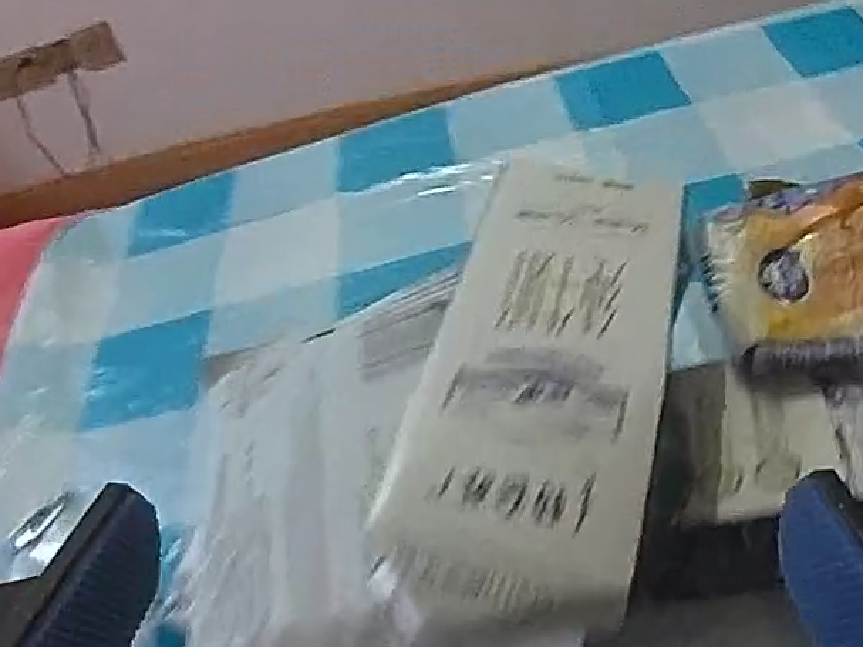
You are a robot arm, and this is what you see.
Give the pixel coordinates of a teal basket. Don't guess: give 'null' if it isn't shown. null
What is the distance between the camera and the yellow snack pack? Reply in plain English. Don't guess: give 'null' if it isn't shown. Close to 21.9 cm.
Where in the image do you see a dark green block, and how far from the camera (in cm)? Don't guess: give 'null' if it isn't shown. null
Jaw opening for the white carton at (539, 405)? Reply in plain English. Don't guess: give 'null' if it isn't shown. I'd estimate 5.3 cm.
